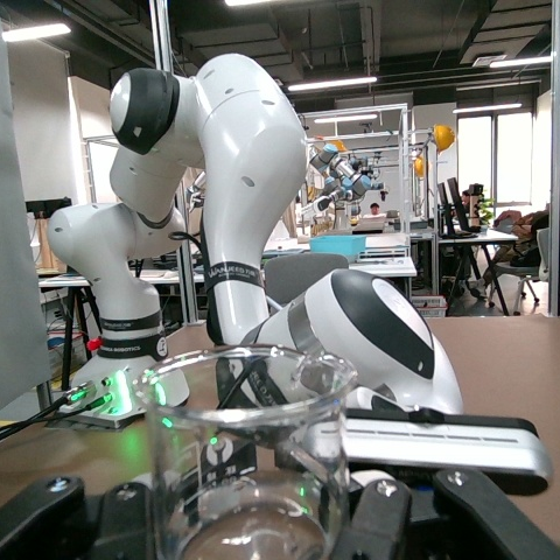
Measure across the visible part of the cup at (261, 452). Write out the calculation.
Actual size ≈ 4.3 cm
Endpoints: (152, 452), (343, 452)
Size in pixels = 343 - 152 = 191 px
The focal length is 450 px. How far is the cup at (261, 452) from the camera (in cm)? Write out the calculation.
Distance = focal length × actual size / size in pixels = 450 × 4.3 / 191 = 10.1 cm
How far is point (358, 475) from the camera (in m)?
0.220
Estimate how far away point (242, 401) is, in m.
0.132
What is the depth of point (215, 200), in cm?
50.0
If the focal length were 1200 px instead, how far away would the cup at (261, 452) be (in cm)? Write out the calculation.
Distance = focal length × actual size / size in pixels = 1200 × 4.3 / 191 = 27.0 cm
